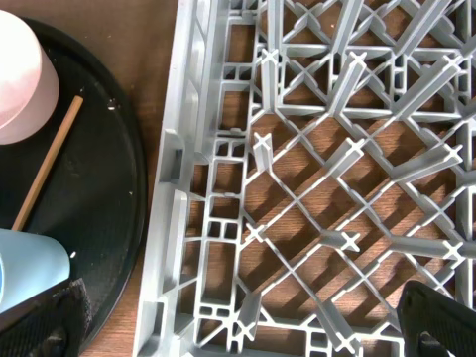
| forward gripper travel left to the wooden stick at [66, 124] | 22.0 centimetres |
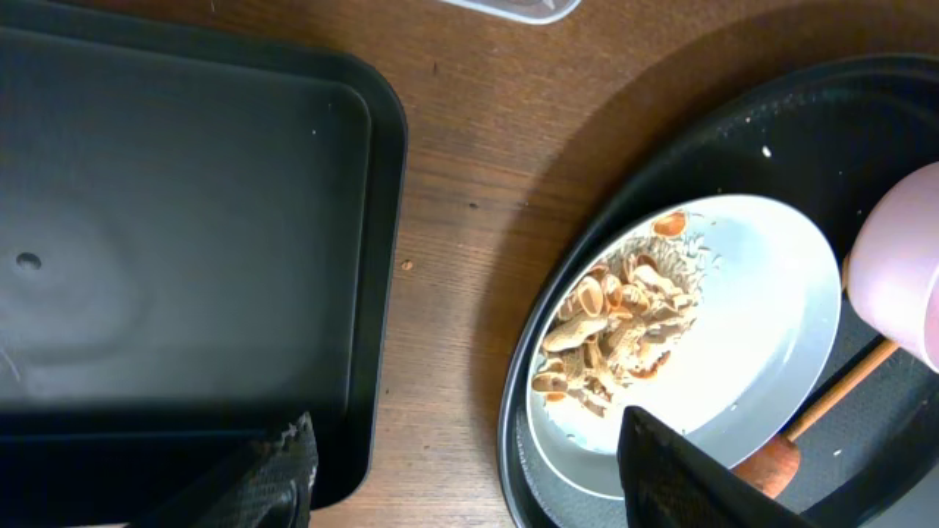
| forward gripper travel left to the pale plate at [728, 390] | 16.0 centimetres |
